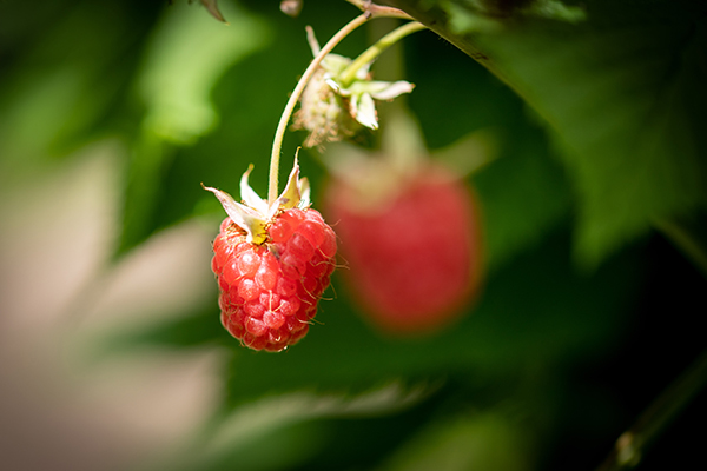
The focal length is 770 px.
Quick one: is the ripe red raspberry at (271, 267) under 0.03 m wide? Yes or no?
Yes
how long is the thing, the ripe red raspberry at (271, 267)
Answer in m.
0.025 m
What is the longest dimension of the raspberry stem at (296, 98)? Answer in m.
0.027 m
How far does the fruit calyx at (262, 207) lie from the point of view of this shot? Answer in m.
0.105 m
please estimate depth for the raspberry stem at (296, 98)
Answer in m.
0.097 m
